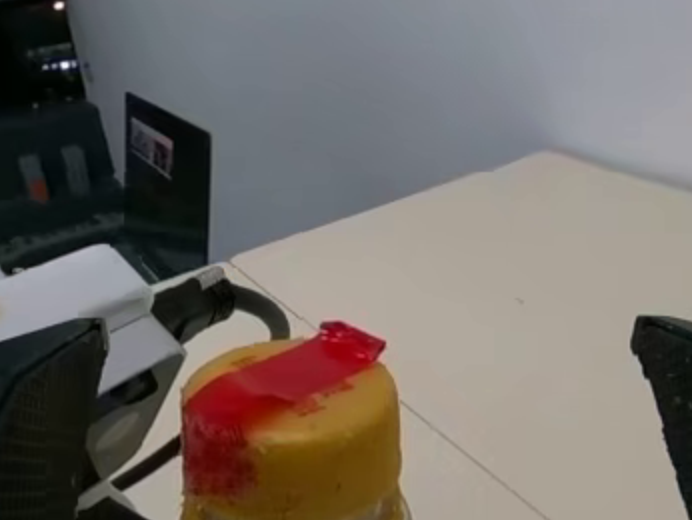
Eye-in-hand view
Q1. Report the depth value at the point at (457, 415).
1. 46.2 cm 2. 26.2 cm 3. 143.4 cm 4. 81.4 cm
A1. 1

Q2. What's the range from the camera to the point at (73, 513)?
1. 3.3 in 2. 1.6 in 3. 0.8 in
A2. 1

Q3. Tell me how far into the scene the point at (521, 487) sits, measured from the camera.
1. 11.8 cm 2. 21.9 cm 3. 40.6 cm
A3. 3

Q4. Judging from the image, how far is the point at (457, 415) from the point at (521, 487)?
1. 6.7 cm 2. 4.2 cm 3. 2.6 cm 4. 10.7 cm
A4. 1

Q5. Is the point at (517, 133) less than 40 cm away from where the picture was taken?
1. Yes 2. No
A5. 2

